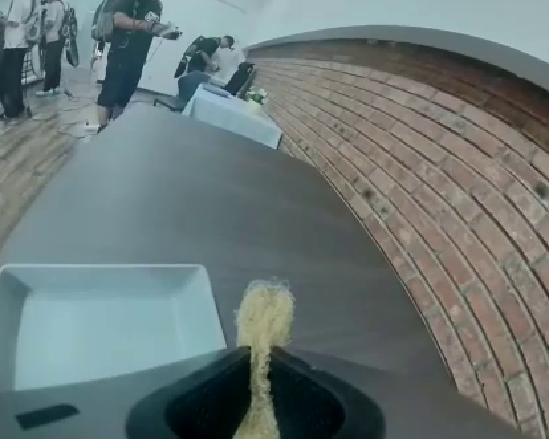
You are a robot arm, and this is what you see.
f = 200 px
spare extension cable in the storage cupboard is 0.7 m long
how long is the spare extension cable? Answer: 0.7 m
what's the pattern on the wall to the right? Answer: It has rows of reddish-brown bricks with visible joint lines.
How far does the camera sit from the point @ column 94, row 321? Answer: 4.9 inches
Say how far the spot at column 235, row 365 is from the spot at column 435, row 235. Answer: 23.9 inches
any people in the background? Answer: Yes, there are several people in the background.
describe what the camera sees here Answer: A black gripper holds a pale yellow fibrous bundle over a grey table next to a white rectangular tray, with a brick wall on the right and people in the background.
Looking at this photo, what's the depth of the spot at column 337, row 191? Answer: 32.4 inches
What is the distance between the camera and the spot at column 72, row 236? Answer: 6.7 inches
